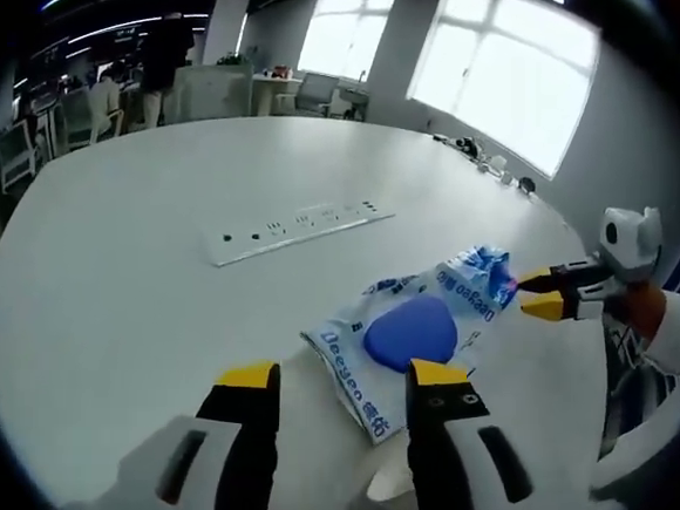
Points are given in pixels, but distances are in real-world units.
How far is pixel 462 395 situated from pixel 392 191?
1.437 feet

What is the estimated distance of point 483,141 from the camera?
6.052 ft

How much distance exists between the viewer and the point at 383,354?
0.629 feet

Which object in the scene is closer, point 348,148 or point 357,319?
point 357,319

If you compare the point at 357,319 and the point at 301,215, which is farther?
the point at 301,215

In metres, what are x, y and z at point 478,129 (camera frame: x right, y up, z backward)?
(1.308, 1.188, -1.851)

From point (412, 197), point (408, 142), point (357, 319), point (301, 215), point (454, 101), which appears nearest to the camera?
point (357, 319)

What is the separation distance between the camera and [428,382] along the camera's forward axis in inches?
3.46

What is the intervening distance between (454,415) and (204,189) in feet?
1.264

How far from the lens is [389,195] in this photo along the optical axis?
0.455 meters

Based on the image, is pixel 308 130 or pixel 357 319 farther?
pixel 308 130

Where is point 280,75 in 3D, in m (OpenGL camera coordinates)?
(-0.809, 2.428, -2.640)

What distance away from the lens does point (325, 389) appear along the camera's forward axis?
0.171 metres

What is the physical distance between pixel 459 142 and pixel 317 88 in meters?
1.842

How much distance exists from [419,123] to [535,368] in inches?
103.98

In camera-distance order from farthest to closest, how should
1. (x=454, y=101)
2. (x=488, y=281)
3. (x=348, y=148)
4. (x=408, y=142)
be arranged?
(x=454, y=101) → (x=408, y=142) → (x=348, y=148) → (x=488, y=281)

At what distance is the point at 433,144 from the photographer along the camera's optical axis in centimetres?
109.2

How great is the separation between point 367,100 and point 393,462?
2.999 meters

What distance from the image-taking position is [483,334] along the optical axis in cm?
22.7

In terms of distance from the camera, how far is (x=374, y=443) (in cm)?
13.8

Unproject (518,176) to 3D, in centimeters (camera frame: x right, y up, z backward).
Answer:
(159.3, 70.4, -170.4)

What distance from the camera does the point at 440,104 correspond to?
2.059 metres

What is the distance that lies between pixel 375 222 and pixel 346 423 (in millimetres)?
280
